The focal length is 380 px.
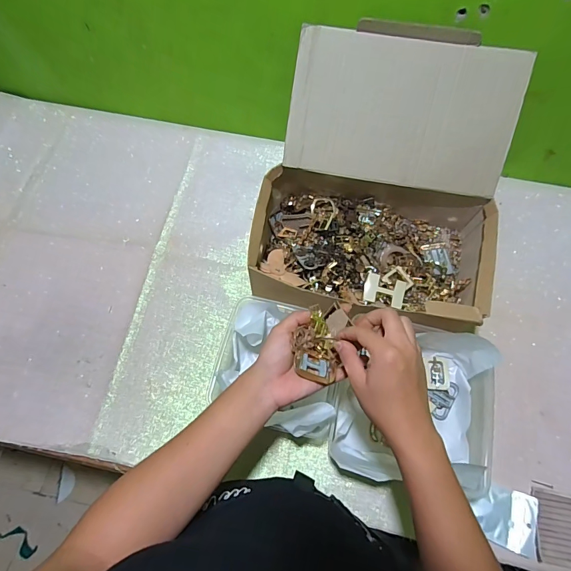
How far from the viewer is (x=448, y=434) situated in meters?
0.53

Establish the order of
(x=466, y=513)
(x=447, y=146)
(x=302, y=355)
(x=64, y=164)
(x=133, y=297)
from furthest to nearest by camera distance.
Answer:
1. (x=64, y=164)
2. (x=133, y=297)
3. (x=447, y=146)
4. (x=302, y=355)
5. (x=466, y=513)

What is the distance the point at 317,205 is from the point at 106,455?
0.48 meters

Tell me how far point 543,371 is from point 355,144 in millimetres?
447

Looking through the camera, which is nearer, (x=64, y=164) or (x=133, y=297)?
(x=133, y=297)

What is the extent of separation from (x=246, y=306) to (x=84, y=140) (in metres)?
0.49

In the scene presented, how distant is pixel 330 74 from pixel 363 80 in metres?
0.05

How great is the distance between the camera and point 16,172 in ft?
2.27

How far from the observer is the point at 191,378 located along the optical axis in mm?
554

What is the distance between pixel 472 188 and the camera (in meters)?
0.56

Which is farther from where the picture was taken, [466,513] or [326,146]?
[326,146]

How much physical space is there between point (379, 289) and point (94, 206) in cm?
51.4

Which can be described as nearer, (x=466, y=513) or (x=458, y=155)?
(x=466, y=513)

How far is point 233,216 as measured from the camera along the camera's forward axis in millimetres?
668

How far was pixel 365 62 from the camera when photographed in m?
0.54

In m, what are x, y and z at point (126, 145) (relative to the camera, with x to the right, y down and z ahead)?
(-0.304, -0.268, 0.721)

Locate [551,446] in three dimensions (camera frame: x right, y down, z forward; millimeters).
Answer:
(376, 227, 532)

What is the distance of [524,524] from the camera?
1.569ft

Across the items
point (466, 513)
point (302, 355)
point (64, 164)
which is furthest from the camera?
point (64, 164)

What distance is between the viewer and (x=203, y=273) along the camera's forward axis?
0.62 meters

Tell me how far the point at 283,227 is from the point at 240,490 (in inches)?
15.37

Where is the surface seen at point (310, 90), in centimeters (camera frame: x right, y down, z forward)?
(3.6, -28.3, 54.7)

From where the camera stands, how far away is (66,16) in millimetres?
601
